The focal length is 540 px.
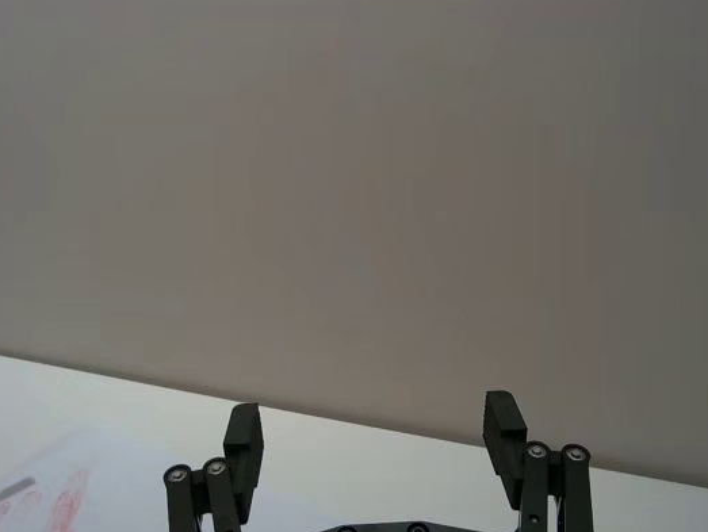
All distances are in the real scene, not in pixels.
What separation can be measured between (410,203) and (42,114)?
296 millimetres

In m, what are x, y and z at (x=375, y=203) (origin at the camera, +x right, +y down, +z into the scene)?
(0.015, -0.043, 0.374)

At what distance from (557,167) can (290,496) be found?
289mm

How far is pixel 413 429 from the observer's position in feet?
1.47

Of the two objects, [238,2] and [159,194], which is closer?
[238,2]

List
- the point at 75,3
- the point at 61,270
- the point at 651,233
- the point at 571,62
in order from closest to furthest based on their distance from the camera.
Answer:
1. the point at 571,62
2. the point at 651,233
3. the point at 75,3
4. the point at 61,270

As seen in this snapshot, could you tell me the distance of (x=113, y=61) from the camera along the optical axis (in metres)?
0.38

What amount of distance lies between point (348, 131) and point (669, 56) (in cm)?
19.0

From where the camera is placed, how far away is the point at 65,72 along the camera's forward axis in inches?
15.58

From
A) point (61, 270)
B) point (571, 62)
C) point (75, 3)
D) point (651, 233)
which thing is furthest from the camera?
point (61, 270)

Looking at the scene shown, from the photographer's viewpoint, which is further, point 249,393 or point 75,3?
point 249,393

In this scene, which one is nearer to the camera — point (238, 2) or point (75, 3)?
point (238, 2)

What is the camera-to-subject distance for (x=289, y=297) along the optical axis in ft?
1.40

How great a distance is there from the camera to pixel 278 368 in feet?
1.51

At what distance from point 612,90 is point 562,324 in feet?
0.52

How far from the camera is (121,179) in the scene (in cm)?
42.2

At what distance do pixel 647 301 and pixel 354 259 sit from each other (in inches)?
7.96

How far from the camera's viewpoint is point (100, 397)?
47.6cm

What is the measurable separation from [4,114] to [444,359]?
399mm

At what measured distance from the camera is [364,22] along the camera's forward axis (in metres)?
0.33

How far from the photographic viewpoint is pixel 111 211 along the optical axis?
0.44 metres

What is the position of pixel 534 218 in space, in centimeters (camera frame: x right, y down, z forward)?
(11.8, -3.1, 34.8)

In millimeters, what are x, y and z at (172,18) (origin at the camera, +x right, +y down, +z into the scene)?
(-121, -165, 357)
